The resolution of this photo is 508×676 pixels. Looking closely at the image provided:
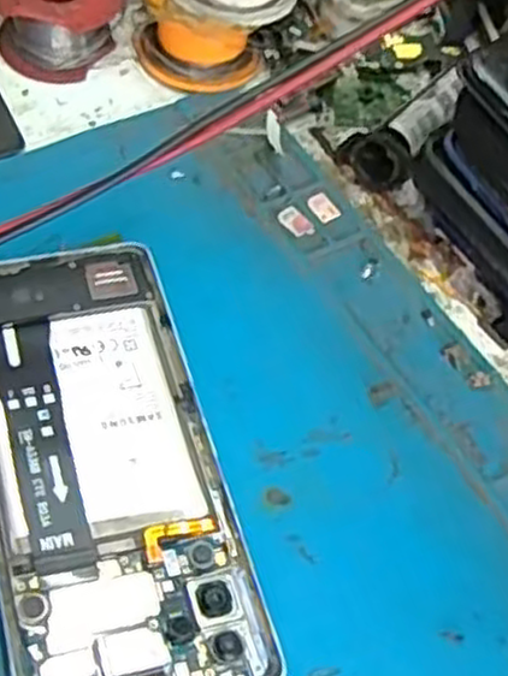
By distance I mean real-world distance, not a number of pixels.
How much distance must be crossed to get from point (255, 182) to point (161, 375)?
0.103m

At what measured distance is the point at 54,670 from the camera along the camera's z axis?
0.222m

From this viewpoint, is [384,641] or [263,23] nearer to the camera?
[384,641]

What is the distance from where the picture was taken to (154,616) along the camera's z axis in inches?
9.32

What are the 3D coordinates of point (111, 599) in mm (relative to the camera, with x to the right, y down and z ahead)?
(-40, 74, 237)

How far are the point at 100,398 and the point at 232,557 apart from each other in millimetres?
65

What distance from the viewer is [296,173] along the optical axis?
351 mm

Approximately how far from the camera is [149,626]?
0.771 feet

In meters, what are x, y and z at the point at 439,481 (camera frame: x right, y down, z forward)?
(0.058, 0.047, 0.287)

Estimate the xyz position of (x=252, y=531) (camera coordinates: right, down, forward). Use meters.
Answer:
(-0.001, 0.060, 0.265)

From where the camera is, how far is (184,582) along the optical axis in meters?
0.243

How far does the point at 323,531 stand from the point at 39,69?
227mm

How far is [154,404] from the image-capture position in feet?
0.897

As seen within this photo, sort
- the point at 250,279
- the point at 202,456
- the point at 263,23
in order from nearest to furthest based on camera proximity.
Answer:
the point at 202,456
the point at 250,279
the point at 263,23

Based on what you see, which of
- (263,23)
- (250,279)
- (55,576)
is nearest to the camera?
(55,576)

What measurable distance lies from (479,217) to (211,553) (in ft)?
0.501

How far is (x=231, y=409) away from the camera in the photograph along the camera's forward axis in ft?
0.941

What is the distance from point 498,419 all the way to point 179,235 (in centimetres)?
12.9

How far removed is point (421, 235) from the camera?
1.136ft

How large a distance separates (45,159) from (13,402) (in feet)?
0.389

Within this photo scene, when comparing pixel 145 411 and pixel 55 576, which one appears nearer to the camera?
pixel 55 576

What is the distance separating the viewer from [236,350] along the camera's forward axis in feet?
0.986
